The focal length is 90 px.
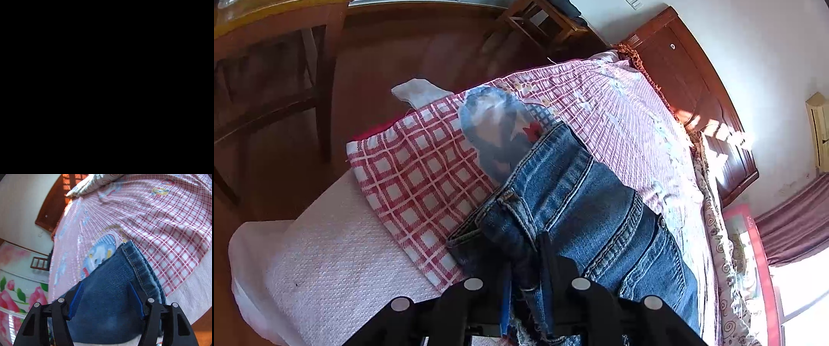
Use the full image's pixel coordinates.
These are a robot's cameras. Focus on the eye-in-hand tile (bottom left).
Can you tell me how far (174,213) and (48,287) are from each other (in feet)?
6.728

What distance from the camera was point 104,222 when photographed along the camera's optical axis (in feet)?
0.823

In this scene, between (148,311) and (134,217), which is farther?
(134,217)

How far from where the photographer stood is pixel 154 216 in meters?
0.126

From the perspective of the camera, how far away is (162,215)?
0.114 metres

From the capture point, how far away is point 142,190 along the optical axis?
15.7 cm

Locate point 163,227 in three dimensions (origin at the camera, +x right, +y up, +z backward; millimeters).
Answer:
(90, 52, -110)

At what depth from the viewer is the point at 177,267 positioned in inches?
3.42

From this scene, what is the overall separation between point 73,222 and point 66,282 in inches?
19.32

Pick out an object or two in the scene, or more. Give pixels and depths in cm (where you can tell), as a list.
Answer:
- pink checked sheet (170, 225): 10.0 cm
- rumpled quilt (100, 178)

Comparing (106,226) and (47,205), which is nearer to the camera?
(106,226)

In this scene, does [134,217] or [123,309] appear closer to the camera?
[123,309]

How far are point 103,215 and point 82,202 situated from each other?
24.22 inches

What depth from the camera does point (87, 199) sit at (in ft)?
1.919

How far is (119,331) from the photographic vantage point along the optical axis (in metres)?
0.109

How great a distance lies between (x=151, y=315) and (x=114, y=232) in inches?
7.17

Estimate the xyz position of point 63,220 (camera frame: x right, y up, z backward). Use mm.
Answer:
(-628, 593, -1106)

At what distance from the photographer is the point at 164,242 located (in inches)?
4.17
